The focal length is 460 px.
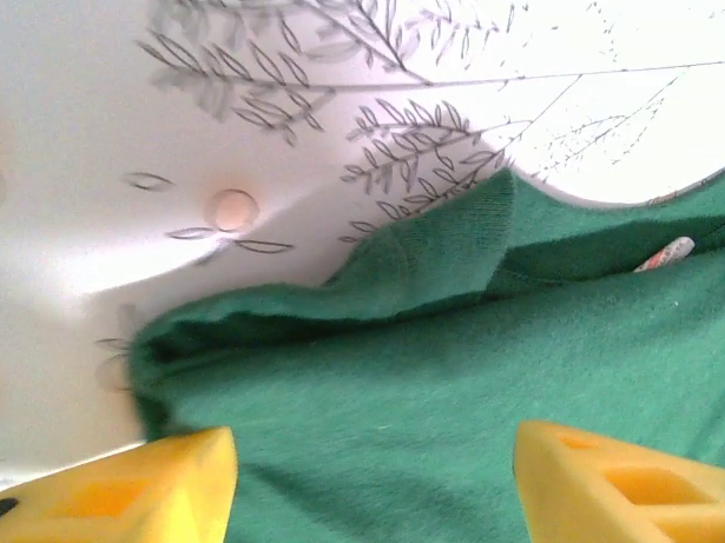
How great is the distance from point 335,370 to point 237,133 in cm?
4.6

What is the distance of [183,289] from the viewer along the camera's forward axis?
86mm

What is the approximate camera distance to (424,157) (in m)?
0.097

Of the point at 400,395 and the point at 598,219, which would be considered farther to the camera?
the point at 598,219

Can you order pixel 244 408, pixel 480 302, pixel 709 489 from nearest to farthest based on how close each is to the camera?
pixel 709 489 → pixel 244 408 → pixel 480 302

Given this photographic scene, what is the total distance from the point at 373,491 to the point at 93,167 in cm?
9.4

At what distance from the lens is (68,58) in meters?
0.065

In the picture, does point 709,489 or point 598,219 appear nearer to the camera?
point 709,489

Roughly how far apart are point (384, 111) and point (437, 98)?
1.2 cm

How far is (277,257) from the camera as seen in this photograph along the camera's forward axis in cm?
9.2

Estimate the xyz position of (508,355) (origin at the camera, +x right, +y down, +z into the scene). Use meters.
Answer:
(0.033, 0.019, 0.103)

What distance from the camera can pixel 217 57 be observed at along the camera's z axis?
2.89 inches

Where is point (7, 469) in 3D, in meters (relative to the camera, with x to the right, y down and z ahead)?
(-0.066, 0.037, 0.085)

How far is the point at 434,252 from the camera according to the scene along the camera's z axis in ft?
0.305

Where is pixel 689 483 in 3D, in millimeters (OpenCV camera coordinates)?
(47, 30, 64)

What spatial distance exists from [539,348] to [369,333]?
0.138ft

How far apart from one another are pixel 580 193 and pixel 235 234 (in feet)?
0.302

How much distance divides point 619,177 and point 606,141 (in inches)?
0.53

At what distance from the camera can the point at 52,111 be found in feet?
0.219

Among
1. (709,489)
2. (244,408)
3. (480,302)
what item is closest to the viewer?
(709,489)

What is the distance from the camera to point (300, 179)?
87mm

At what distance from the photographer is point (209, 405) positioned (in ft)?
0.265

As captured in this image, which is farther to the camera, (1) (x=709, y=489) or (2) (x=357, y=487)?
(2) (x=357, y=487)
